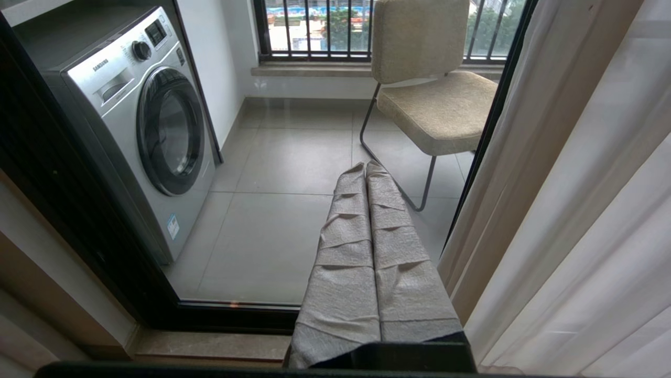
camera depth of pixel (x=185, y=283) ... 44.7 inches
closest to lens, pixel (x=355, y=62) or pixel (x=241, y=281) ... pixel (x=241, y=281)
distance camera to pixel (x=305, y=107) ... 70.3 inches
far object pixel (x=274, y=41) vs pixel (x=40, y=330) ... pixel (x=274, y=41)
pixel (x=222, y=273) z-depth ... 45.4 inches
